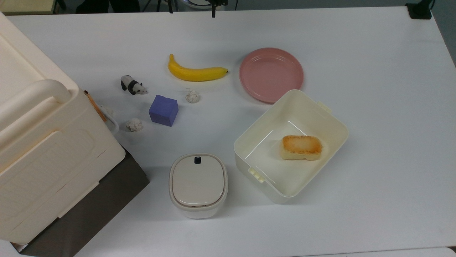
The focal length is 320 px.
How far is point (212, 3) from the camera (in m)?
0.65
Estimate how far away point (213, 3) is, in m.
0.65
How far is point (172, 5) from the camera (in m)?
0.69
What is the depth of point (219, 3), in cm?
65.8
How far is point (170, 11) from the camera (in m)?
0.69
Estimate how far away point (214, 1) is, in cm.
64.7
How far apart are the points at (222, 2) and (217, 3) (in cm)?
1.5
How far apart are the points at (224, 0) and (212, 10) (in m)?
0.04
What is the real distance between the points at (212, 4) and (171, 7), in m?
0.09
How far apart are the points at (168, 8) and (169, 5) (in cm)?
0.9
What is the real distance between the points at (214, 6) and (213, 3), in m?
0.01
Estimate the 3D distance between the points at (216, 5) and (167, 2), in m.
0.10
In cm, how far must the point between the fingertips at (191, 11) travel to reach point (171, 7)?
4.6
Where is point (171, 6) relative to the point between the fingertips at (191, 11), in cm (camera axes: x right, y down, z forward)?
-4.2, -0.4, -1.7
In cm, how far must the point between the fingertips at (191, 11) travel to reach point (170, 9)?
4.6
